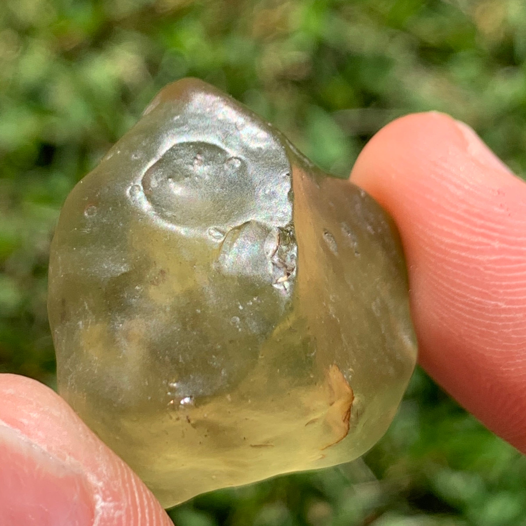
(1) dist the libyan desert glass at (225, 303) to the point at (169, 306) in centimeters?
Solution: 0.4 centimetres
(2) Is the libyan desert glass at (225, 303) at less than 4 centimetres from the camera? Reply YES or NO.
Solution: NO
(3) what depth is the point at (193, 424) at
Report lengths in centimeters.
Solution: 7.6 centimetres
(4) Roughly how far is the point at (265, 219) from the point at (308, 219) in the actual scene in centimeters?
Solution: 0.4 centimetres
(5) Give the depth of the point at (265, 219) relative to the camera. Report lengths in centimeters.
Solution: 7.6 centimetres
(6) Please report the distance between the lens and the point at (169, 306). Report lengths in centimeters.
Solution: 7.6 centimetres
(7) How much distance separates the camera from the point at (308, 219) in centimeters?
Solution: 7.9 centimetres
